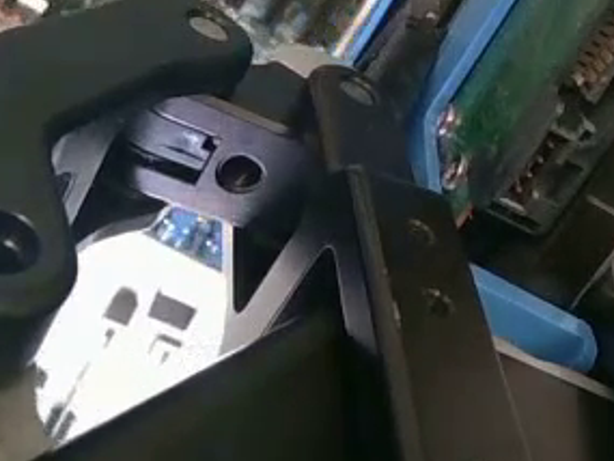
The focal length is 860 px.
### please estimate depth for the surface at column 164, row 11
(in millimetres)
109 mm

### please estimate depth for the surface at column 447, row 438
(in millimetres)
71 mm

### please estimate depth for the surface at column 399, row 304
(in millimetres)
82 mm

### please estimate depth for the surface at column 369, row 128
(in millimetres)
114 mm

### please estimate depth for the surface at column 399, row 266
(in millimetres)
86 mm

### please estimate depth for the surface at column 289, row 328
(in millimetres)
86 mm

